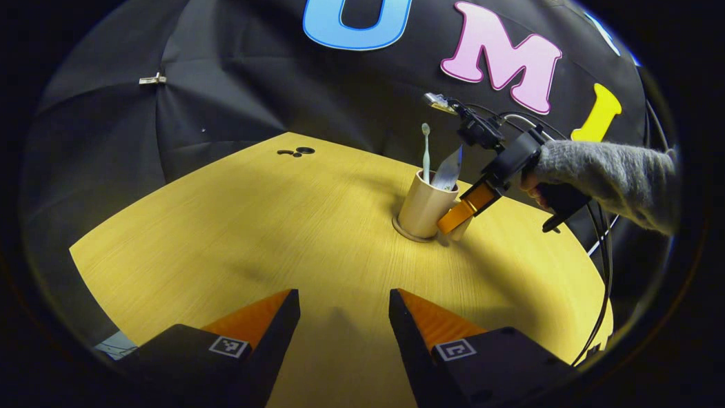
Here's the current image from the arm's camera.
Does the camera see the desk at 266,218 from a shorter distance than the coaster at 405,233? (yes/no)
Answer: Yes.
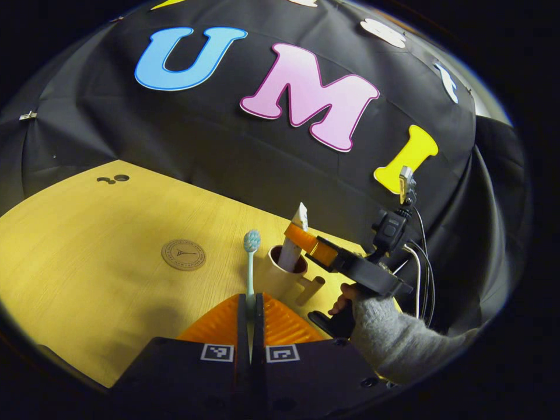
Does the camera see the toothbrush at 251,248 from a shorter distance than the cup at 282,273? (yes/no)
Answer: Yes.
